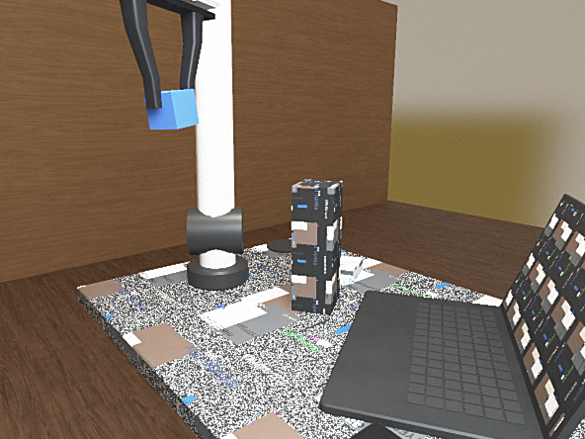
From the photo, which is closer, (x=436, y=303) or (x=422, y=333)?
(x=422, y=333)

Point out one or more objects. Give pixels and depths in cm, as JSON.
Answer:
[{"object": "cube", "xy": [174, 111], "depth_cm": 37.1}, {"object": "box", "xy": [316, 245], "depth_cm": 65.4}, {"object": "laptop", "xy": [491, 353], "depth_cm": 54.2}]

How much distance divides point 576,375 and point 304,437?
0.847 feet

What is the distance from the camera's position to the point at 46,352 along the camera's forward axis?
210.5cm

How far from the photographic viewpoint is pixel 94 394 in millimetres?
1790

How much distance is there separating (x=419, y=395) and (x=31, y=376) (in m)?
2.009

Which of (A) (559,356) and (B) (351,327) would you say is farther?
(B) (351,327)

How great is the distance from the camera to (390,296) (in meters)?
0.717

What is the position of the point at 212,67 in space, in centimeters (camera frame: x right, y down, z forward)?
(-13.8, -26.3, 74.5)

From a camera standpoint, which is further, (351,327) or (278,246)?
(278,246)

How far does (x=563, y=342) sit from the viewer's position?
0.436 meters

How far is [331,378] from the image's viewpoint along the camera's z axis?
1.611ft

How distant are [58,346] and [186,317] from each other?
1863 millimetres

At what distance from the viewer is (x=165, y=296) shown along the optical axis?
746 millimetres

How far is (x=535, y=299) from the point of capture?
55.5cm

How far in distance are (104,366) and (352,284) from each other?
1.635m

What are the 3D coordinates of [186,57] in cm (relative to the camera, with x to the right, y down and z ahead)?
(-9.9, -15.1, 40.3)

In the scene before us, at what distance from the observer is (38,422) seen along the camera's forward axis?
1.623 metres
